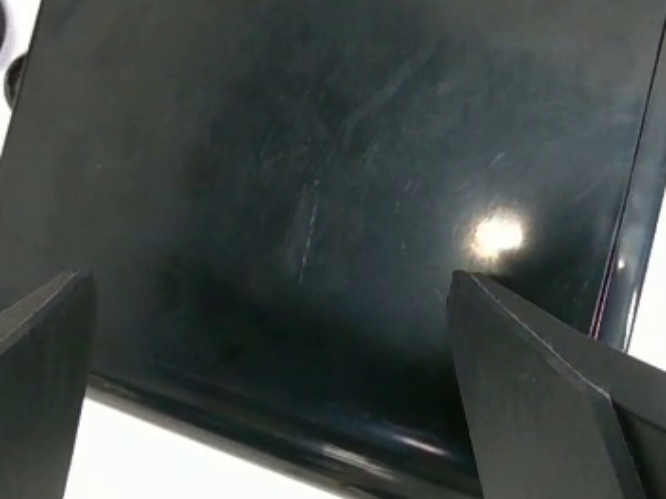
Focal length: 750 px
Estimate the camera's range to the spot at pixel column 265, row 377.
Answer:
approximately 20.2 centimetres
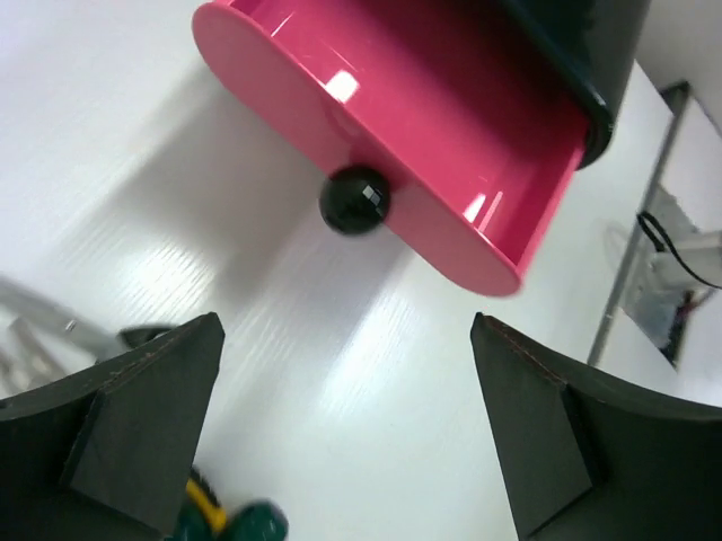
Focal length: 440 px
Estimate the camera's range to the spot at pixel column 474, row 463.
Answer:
approximately 37.0 centimetres
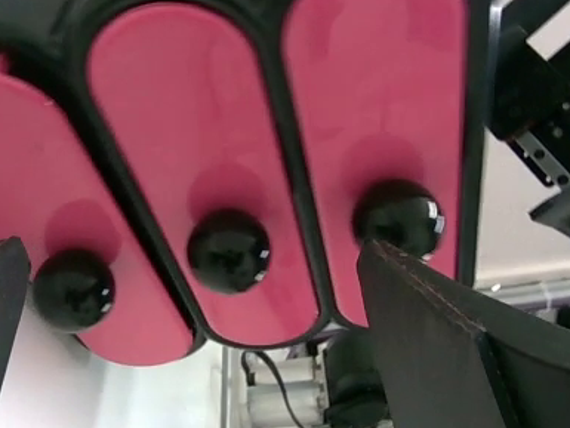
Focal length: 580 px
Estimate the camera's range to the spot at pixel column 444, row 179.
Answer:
approximately 20.5 centimetres
